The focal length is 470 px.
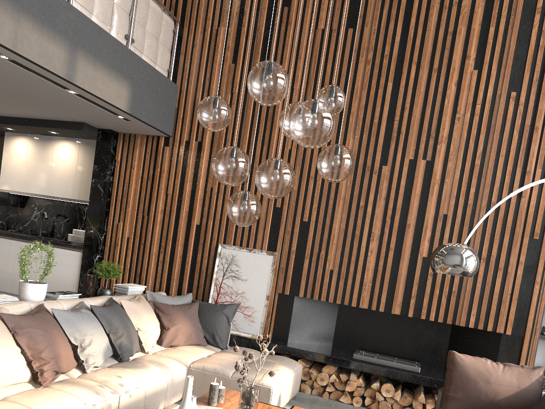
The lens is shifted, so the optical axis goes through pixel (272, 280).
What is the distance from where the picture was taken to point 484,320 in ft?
15.2

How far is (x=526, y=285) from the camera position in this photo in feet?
14.8

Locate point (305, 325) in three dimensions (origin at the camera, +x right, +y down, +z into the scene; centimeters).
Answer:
(38, 51, 536)

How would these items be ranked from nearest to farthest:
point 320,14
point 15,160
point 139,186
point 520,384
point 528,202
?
point 520,384 → point 528,202 → point 320,14 → point 139,186 → point 15,160

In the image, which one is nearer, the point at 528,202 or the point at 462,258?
the point at 462,258

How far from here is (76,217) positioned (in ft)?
22.0

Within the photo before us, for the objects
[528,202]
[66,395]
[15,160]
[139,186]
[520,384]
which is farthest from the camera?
[15,160]

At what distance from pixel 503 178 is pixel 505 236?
57cm

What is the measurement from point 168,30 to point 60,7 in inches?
70.5

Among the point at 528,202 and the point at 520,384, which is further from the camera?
the point at 528,202

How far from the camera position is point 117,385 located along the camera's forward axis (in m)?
3.30

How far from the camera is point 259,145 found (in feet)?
17.4

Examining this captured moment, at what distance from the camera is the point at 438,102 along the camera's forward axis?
472cm

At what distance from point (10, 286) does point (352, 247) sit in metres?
4.63

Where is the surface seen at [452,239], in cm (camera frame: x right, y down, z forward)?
(182, -41, 471)

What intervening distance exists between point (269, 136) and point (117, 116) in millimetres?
1662

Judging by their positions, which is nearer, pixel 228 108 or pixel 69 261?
pixel 228 108

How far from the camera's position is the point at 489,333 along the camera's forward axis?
473 centimetres

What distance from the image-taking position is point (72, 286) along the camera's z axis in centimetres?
601

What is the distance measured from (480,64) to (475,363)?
2.97m

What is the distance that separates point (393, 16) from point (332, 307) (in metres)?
3.18

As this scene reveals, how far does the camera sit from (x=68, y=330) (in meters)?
3.47

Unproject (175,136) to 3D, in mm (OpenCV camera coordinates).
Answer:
(-1165, -1740, 5619)
